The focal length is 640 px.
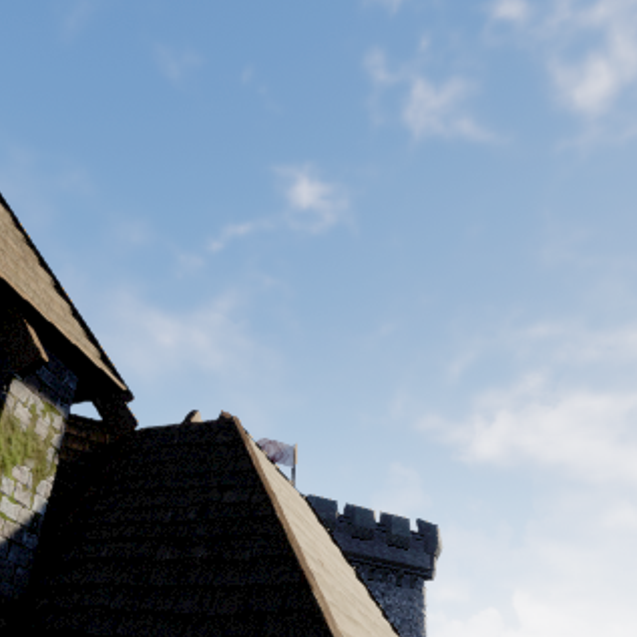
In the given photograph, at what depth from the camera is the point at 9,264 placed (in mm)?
6265

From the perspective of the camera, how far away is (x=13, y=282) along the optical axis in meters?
5.99

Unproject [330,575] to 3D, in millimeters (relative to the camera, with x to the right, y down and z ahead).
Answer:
(104, 2745, 6544)

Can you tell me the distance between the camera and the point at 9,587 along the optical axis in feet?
17.5

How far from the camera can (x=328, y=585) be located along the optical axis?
6136 millimetres

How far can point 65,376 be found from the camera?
672cm

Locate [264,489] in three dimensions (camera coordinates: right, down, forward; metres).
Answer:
(-0.58, 1.77, 6.35)

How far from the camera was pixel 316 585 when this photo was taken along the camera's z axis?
4.92 metres

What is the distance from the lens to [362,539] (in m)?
36.7

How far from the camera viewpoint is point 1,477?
18.1 feet

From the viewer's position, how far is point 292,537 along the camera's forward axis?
5.55 m

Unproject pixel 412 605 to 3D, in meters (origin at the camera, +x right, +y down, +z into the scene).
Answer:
(5.38, 17.04, 36.77)
